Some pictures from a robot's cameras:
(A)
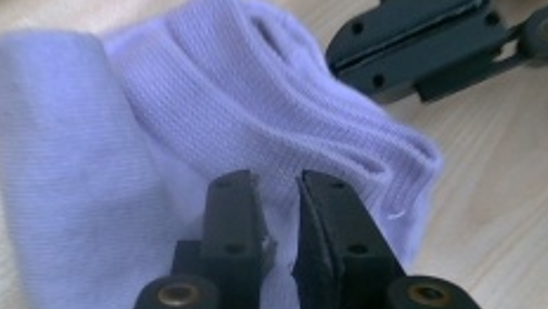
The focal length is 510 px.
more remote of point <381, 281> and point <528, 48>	point <528, 48>
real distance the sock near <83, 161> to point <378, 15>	7.7 cm
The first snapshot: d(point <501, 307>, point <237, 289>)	11.4 cm
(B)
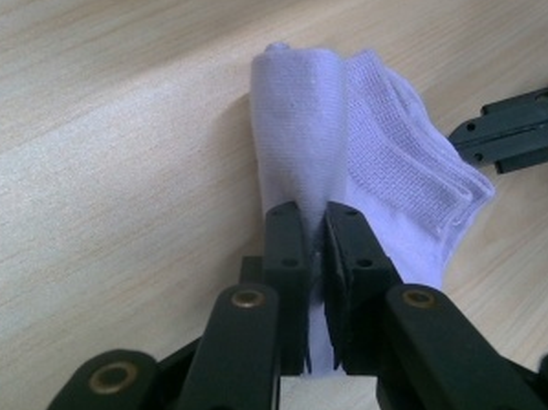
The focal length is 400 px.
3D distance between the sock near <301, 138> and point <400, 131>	5.5 cm
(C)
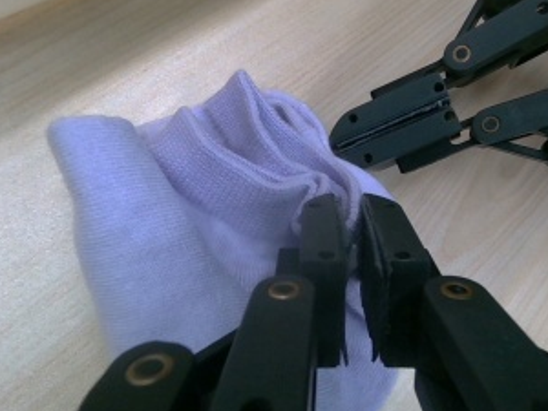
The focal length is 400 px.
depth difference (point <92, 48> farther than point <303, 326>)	6.3 cm
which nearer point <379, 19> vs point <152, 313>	point <152, 313>
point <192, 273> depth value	9.3 cm
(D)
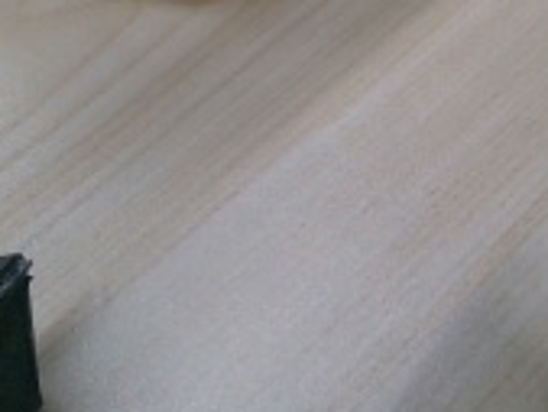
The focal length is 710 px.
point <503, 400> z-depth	10.3 cm
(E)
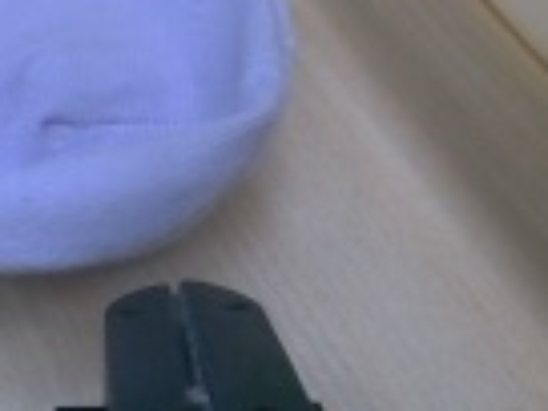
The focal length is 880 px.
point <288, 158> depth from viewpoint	13.8 cm
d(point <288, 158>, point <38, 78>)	3.9 cm
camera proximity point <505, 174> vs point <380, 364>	point <380, 364>
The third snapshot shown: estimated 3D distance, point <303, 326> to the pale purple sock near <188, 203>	4.9 cm
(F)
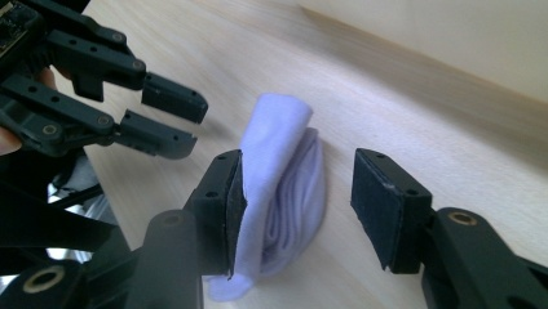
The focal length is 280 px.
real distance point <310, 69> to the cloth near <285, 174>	7.2 cm
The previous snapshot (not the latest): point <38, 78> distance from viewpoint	12.7 cm
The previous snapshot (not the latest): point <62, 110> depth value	12.4 cm
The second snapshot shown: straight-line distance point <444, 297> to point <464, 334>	1.0 cm
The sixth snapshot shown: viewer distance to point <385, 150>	14.2 cm
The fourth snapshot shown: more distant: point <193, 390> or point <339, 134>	point <339, 134>
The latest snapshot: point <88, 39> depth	16.5 cm
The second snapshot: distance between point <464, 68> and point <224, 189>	13.1 cm
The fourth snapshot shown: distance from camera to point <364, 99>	13.2 cm
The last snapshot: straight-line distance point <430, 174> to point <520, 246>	4.0 cm
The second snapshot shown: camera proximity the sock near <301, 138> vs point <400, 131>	the sock near <301, 138>
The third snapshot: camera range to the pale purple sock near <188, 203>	9.9 cm
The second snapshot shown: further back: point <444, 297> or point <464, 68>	point <464, 68>
